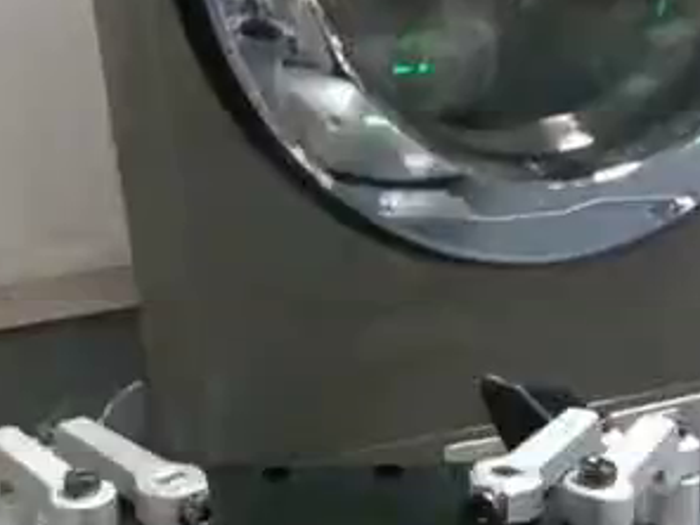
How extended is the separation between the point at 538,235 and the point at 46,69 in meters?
1.054

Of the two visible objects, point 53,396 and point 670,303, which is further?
point 53,396

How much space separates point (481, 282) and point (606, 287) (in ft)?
0.378

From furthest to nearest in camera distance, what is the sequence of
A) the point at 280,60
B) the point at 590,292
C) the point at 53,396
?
the point at 53,396 → the point at 590,292 → the point at 280,60

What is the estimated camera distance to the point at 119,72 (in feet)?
1.809

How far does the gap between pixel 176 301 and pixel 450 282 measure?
21.8 centimetres

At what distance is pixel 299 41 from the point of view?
1.635 feet

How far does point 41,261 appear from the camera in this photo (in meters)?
1.400

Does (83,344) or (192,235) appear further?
(83,344)

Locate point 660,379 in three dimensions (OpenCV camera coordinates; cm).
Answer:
(27.2, 10.2, 71.7)

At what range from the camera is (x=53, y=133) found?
1352 mm

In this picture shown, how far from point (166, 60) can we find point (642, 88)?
0.368 m

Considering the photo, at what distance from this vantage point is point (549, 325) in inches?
26.46

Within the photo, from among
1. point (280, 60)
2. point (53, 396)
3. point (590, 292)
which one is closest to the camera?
point (280, 60)

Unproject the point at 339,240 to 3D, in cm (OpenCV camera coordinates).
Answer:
(-0.9, -1.8, 60.1)

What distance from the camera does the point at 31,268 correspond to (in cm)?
139.8

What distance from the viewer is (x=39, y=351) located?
127.1 centimetres

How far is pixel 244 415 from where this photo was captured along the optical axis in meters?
0.618

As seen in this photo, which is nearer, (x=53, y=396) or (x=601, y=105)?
(x=601, y=105)

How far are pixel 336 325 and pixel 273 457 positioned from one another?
0.120 meters

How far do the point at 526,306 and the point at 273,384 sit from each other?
21.8 cm

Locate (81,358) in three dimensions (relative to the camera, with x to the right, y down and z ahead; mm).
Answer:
(-429, 152, 1224)

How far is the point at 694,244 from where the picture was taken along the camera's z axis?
69.4 centimetres
